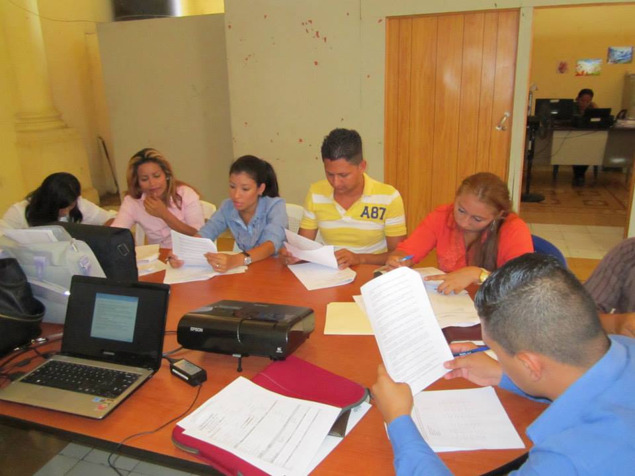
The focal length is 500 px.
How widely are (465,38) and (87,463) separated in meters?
3.67

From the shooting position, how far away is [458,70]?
3.92 metres

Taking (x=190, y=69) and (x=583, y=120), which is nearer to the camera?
(x=190, y=69)

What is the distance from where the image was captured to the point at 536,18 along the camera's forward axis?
25.6ft

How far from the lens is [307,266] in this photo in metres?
2.15

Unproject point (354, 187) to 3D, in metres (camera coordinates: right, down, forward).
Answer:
(0.18, -0.24, 2.38)

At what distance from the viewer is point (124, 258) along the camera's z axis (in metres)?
1.79

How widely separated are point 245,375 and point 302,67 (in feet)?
11.1

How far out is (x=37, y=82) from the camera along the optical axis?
5.38 meters

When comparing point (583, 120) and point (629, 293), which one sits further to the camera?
point (583, 120)

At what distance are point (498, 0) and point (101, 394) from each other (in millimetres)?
3704

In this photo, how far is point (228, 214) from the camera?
8.38ft

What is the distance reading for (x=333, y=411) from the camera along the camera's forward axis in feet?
3.66

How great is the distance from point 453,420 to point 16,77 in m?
5.81

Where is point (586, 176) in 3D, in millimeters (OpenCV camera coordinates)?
(4135, -941, 7719)

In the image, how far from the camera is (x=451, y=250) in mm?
2133

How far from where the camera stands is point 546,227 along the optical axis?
514 cm

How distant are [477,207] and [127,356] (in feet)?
4.32

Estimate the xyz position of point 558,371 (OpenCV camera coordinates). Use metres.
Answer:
(0.42, 0.23, 0.88)

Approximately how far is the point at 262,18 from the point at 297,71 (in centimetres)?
52

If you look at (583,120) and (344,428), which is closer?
(344,428)

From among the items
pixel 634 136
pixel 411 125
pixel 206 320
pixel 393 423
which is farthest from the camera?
pixel 634 136

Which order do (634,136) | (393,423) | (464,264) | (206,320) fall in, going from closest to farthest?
(393,423)
(206,320)
(464,264)
(634,136)
